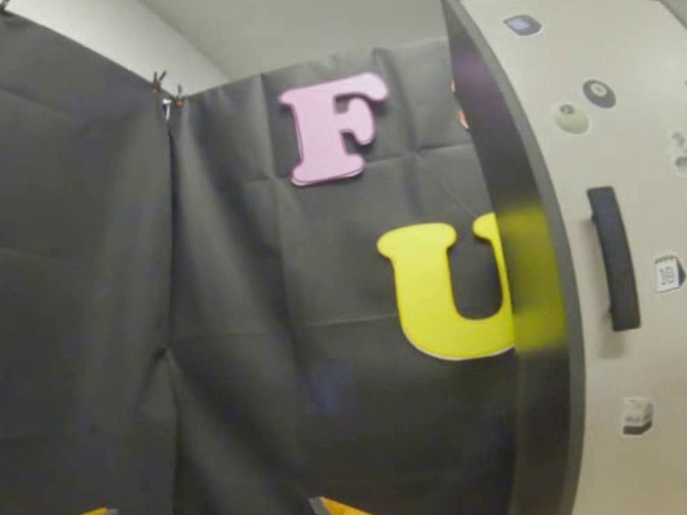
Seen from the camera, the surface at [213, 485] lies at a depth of 89.1 centimetres.
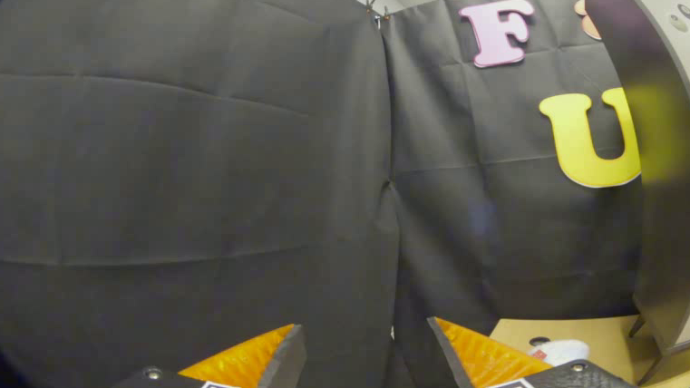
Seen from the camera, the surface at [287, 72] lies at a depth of 73.5 centimetres.
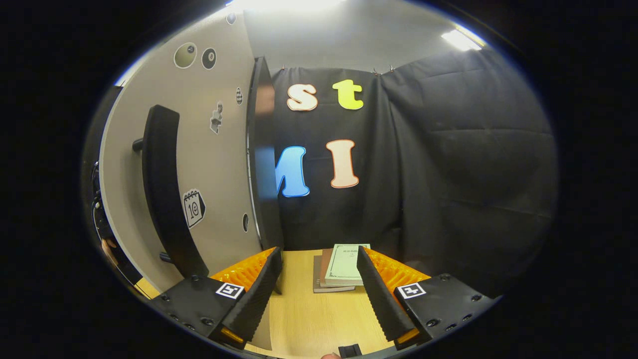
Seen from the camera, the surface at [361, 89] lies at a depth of 80.6 centimetres.
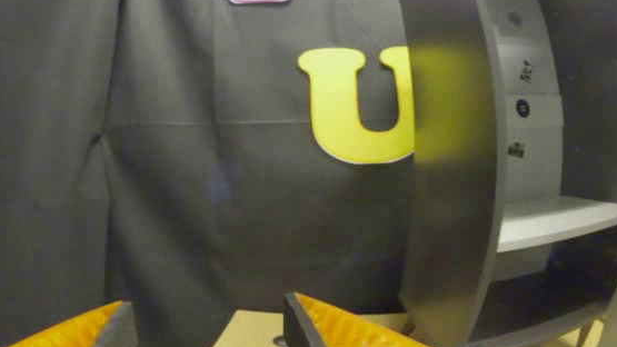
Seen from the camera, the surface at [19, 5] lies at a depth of 48.9 centimetres.
